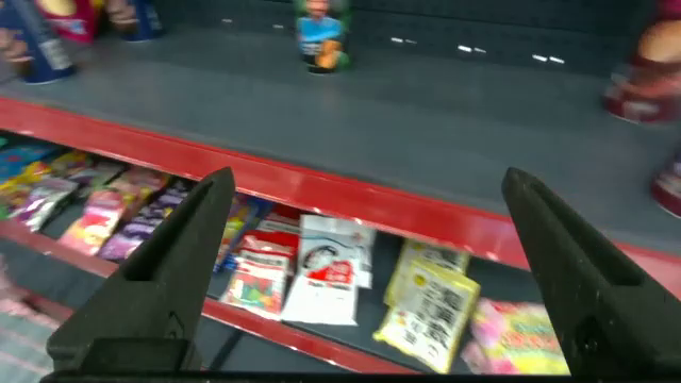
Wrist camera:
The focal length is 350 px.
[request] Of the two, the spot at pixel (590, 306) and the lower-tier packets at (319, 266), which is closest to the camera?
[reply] the spot at pixel (590, 306)
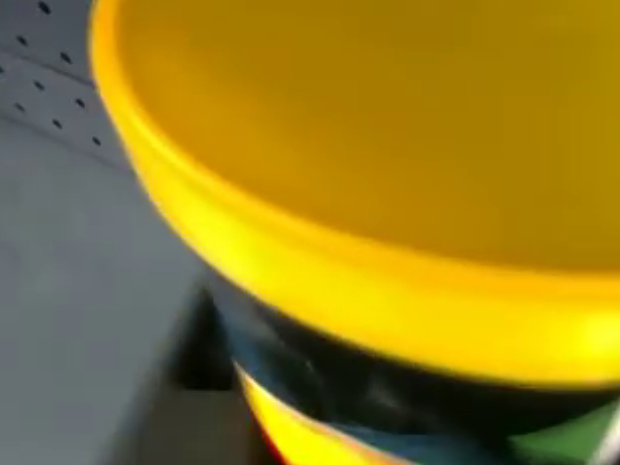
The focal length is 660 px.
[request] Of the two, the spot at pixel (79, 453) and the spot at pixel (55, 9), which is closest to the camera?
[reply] the spot at pixel (79, 453)
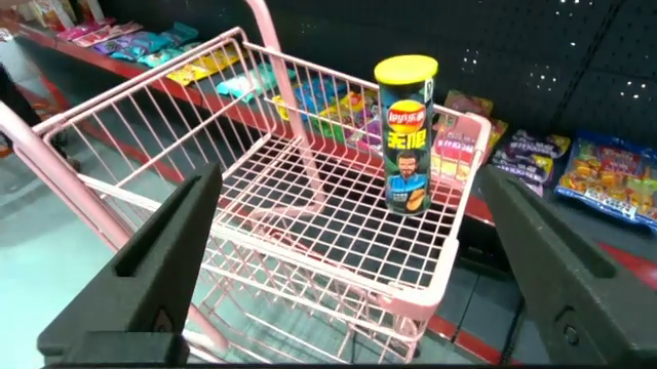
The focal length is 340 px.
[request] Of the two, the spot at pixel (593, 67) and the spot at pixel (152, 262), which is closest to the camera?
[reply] the spot at pixel (152, 262)
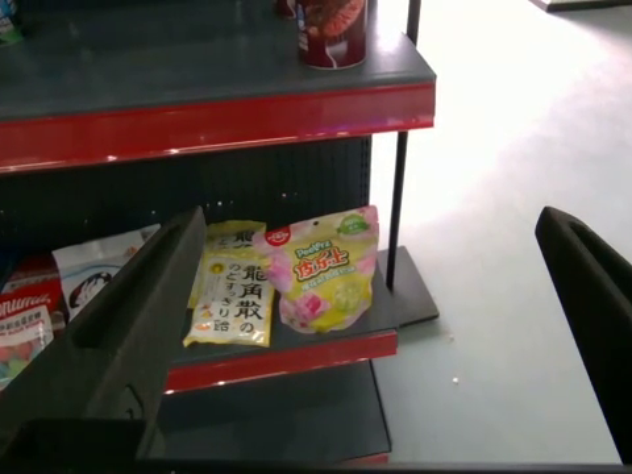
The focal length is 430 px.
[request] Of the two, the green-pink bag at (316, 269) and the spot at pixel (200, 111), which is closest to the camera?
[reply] the spot at pixel (200, 111)
